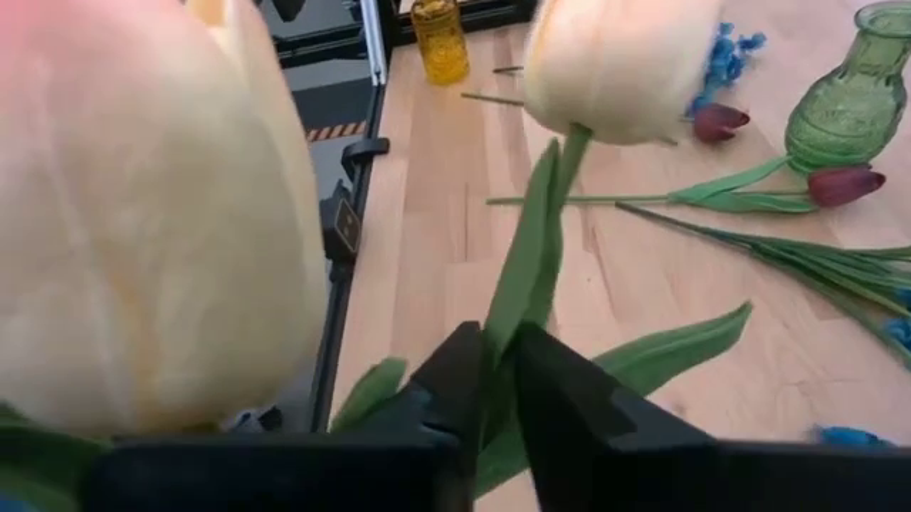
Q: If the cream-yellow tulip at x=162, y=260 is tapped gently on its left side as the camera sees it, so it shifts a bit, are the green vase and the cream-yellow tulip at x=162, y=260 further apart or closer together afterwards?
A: closer together
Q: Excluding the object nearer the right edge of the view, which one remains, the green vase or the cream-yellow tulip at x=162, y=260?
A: the cream-yellow tulip
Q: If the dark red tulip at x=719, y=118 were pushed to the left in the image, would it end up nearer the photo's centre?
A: yes
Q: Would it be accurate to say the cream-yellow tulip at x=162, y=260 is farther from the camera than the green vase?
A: no
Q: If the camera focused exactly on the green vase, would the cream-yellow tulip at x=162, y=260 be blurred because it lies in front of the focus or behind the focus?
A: in front of the focus
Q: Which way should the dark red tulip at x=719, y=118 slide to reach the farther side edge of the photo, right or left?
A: left
